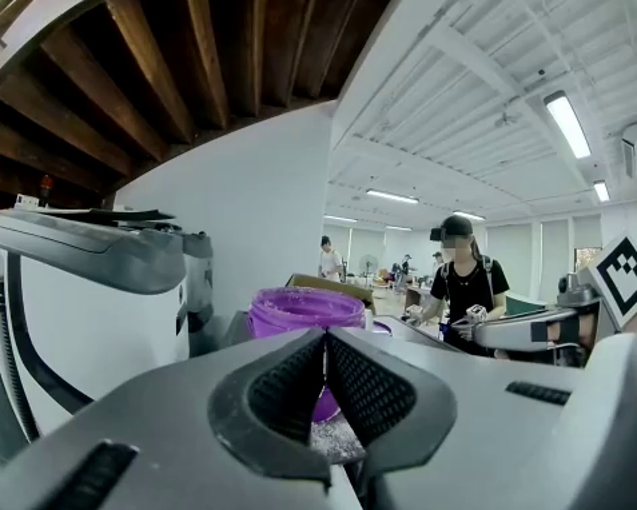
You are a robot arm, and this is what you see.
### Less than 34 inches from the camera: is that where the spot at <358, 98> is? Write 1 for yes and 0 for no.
0

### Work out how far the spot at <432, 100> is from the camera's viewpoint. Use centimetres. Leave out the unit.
146

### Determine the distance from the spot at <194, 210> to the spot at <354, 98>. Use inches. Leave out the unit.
63

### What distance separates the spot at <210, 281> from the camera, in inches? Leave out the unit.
47

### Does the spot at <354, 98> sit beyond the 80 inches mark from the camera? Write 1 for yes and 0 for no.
0

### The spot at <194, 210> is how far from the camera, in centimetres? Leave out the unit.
135

